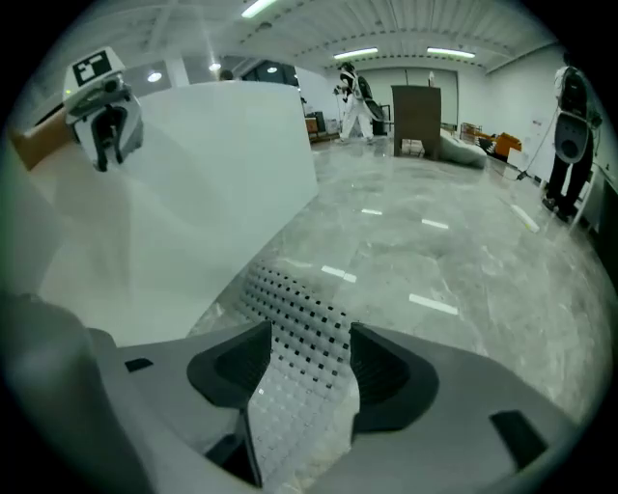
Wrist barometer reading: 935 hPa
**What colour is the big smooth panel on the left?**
The big smooth panel on the left is white.

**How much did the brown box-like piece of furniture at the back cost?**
Can't tell its price from a photo.

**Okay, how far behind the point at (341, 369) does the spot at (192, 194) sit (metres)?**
0.055

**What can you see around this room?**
I can see gripper jaws, a grey surface full of small holes, a large smooth panel, a second gripper, a shiny floor, people wearing gear on their backs, a brown box-like piece of furniture and ceiling lights.

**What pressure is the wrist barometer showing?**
The wrist barometer is showing 935 hPa.

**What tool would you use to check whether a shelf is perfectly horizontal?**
A spirit level.

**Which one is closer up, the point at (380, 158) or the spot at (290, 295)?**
spot at (290, 295)

